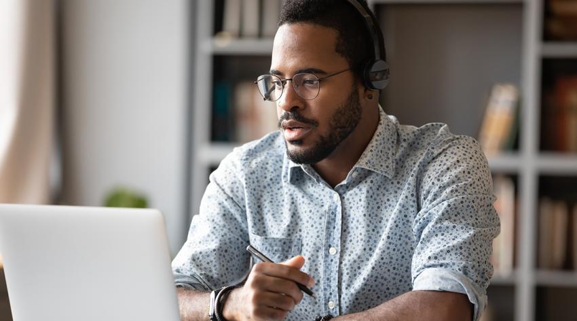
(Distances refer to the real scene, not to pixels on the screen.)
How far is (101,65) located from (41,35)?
38 cm

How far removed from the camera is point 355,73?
297 cm

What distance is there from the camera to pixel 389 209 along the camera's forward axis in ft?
9.55

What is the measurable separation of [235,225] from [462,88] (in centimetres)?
283

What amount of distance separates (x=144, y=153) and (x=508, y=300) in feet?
5.26

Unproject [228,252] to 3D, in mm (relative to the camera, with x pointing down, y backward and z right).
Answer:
(192, -3012, -125)

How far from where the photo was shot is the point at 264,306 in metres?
2.30

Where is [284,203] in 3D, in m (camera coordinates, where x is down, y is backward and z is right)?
(0.09, -3.07, -0.01)

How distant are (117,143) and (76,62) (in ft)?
1.25

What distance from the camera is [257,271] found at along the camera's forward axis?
2.30 meters

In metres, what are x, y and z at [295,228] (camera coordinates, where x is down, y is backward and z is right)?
(0.14, -3.04, 0.01)

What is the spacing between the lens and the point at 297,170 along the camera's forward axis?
3.08 m

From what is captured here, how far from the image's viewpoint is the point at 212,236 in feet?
9.86

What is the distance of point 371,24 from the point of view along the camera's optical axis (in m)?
2.92

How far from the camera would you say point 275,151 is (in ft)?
10.6

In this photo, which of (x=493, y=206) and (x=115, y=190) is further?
(x=115, y=190)

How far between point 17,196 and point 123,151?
595 mm

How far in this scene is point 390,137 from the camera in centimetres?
307

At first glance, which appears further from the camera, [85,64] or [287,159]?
[85,64]

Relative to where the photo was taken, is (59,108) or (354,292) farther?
(59,108)

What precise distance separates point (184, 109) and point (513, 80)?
1.32 metres
